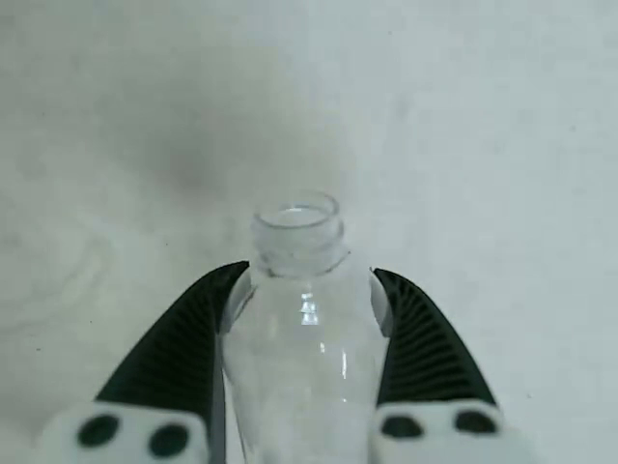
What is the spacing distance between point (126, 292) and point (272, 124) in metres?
0.097

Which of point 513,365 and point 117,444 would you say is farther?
point 513,365

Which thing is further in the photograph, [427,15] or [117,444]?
[427,15]

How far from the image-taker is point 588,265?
5.92 inches

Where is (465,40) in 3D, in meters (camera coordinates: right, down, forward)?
(0.042, -0.054, 0.124)

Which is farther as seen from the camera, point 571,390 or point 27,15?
point 571,390

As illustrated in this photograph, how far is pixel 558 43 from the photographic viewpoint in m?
0.121

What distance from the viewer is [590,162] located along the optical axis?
0.134 meters

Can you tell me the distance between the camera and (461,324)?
16.9 cm

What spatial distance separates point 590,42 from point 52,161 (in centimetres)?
17.4

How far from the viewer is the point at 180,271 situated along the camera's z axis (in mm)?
173

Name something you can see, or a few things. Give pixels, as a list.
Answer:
- uncapped bottle [298, 338]

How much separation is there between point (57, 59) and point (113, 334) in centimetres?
11.5

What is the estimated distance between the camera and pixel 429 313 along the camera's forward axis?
109 mm

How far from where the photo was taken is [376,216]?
0.152 meters

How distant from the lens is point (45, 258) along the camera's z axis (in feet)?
0.578

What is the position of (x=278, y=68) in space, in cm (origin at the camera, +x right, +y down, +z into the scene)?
(-1.2, -5.0, 13.3)

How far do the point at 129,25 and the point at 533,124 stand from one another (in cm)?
12.4
